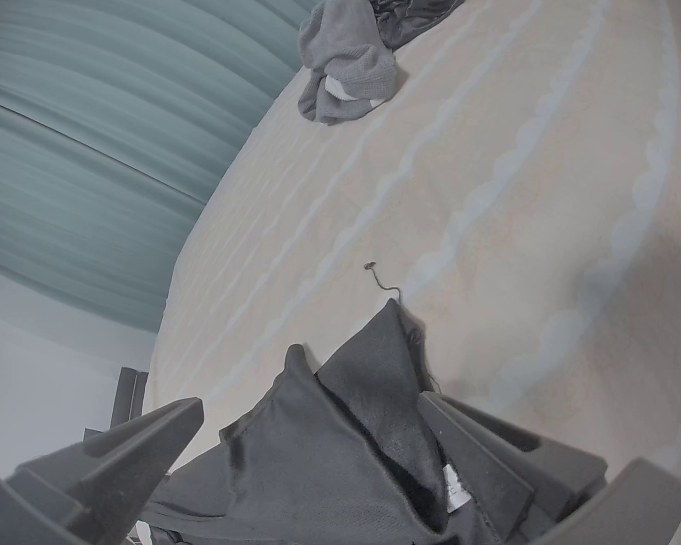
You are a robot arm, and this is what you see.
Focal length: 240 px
Prompt: how far past the spot at x=400, y=137 is the spot at x=121, y=193, depth-wise
Answer in a sentence.
Response: Relative to the camera, the spot at x=121, y=193 is deeper than the spot at x=400, y=137 by 923 mm.

Prompt: Need depth of the spot at x=356, y=285 from the camera. Answer in a sentence.
Response: Measured from the camera, the spot at x=356, y=285 is 172 mm away.

Prompt: Depth of the spot at x=274, y=168 from the viewer? Answer in a sentence.
Response: The camera is separated from the spot at x=274, y=168 by 431 mm.

Prompt: The spot at x=356, y=285 from the spot at x=486, y=128, distance? Answer in a sentence.
Response: In the real scene, the spot at x=356, y=285 and the spot at x=486, y=128 are separated by 146 mm, point to point.

Prompt: What's the depth to the spot at x=469, y=204? Answer in a sentence.
Response: The estimated depth of the spot at x=469, y=204 from the camera is 133 mm.

Prompt: What's the depth to the spot at x=452, y=168? Answer in a sentence.
Response: From the lens, the spot at x=452, y=168 is about 150 mm away.

Prompt: How far is the spot at x=486, y=128 from me, looking through this camera? Answer in a sentence.
Response: The z-distance from the camera to the spot at x=486, y=128 is 139 mm.

